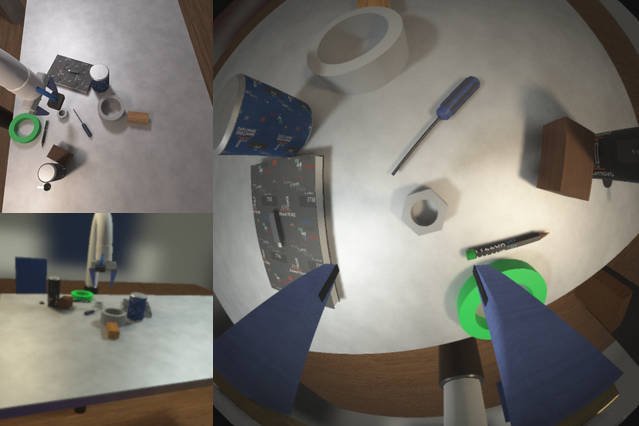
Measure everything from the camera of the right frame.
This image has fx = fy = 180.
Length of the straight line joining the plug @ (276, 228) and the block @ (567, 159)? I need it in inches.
12.7 in
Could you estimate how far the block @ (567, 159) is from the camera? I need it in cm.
12.0 cm
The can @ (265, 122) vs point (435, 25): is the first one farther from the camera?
no
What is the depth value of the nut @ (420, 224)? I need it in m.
0.167 m
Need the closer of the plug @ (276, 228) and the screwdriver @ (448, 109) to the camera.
the screwdriver
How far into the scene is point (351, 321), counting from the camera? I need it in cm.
21.7 cm
